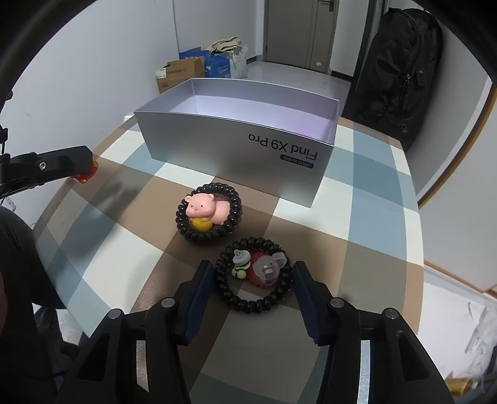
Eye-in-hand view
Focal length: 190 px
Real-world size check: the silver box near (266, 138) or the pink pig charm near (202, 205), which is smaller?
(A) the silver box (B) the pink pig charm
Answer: (B) the pink pig charm
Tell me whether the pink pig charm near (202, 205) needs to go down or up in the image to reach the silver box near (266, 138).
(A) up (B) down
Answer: (A) up
